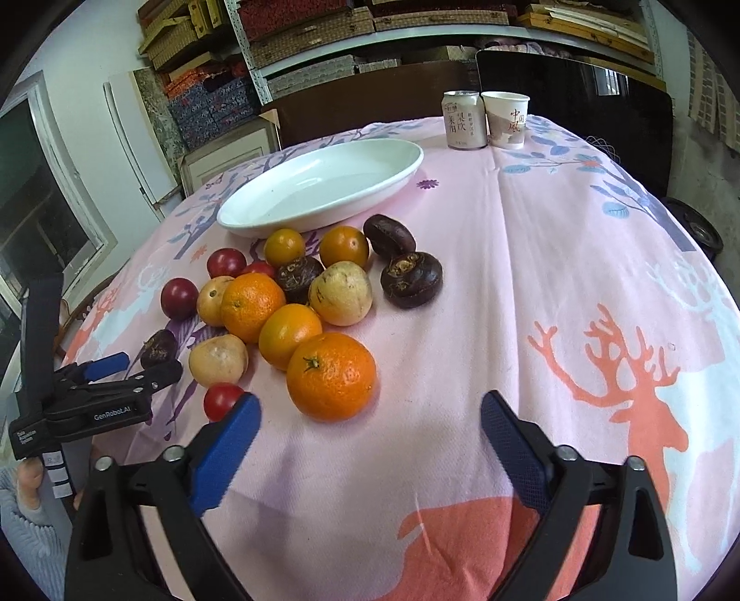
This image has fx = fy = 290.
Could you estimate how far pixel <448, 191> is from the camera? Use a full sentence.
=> The image puts pixel <448, 191> at a depth of 27.5 centimetres.
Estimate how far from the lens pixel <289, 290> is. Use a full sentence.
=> From where the picture was taken, pixel <289, 290> is about 19.8 centimetres away.
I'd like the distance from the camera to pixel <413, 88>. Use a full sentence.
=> The distance from the camera to pixel <413, 88> comes out to 85.3 centimetres.
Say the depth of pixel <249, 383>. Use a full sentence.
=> The depth of pixel <249, 383> is 17.2 centimetres.
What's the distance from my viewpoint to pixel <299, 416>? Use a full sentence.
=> In camera coordinates, pixel <299, 416> has a depth of 15.0 centimetres.
